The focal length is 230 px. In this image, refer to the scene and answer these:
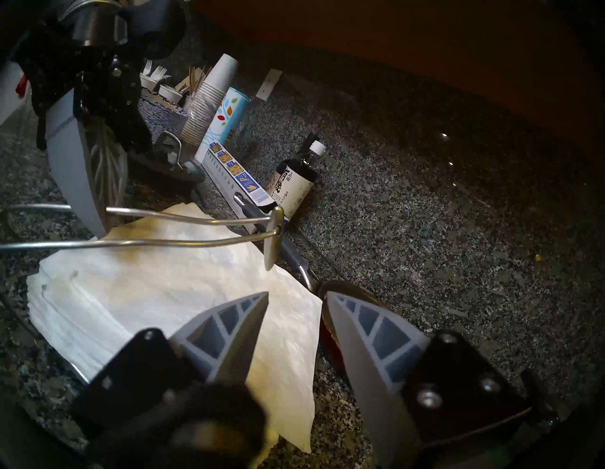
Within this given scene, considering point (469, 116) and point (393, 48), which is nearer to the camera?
point (469, 116)

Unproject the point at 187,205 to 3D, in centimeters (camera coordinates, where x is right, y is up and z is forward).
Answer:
(-18.3, 4.6, 36.9)

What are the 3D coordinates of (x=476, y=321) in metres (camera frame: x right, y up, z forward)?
(0.298, -0.149, 0.342)

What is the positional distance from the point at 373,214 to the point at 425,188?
111 mm

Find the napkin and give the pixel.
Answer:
[288,360]

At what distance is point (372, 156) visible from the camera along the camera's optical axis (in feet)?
1.616

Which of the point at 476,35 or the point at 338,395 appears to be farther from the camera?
the point at 476,35

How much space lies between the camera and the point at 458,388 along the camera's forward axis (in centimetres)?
5.2

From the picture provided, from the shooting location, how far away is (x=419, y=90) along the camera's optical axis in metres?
0.441

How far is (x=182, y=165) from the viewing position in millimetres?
387

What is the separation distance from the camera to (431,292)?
0.392m

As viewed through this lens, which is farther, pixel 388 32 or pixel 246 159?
pixel 246 159

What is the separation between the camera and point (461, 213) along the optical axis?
378 millimetres

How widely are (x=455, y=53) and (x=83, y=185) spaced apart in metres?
0.518

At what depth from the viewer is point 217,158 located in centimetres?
52.9

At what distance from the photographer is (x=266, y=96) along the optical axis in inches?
28.99

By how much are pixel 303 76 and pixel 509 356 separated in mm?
823
